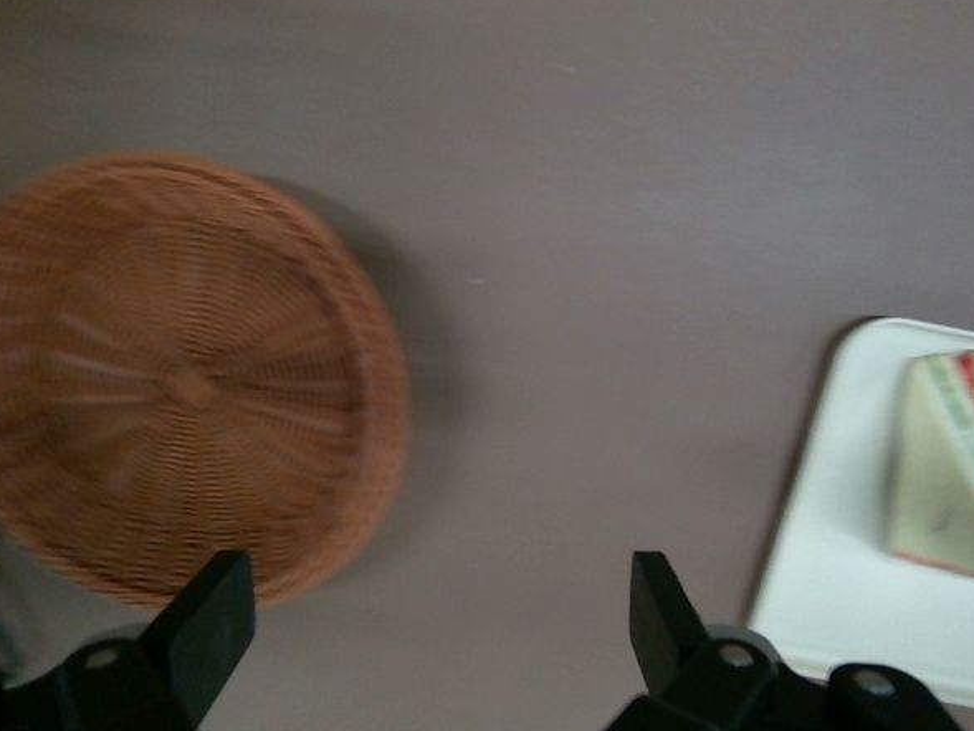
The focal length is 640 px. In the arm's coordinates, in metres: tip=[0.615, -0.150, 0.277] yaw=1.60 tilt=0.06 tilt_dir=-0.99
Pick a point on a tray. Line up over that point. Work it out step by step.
Tray: pixel (857, 594)
Going straight down, the gripper lands at: (494, 354)
Offset right in the picture ~ 0.258 m
Offset up in the picture ~ -0.177 m
Picture right, in the arm's axes = (cos(yaw), sin(yaw)) = (cos(1.60), sin(1.60)) = (-0.029, 1.000)
Picture up, in the arm's axes = (-sin(yaw), cos(yaw)) = (-1.000, -0.029)
Move = offset right * picture right + offset up * picture up = 0.258 * (-0.029, 1.000) + (-0.177) * (-1.000, -0.029) = (0.170, 0.263) m
New position = tip + move = (0.615, -0.150) + (0.170, 0.263) = (0.785, 0.113) m
Distance to move = sqrt(0.170**2 + 0.263**2) = 0.313 m
Lined up already (within 0.02 m)? 0.313 >= 0.02, so no
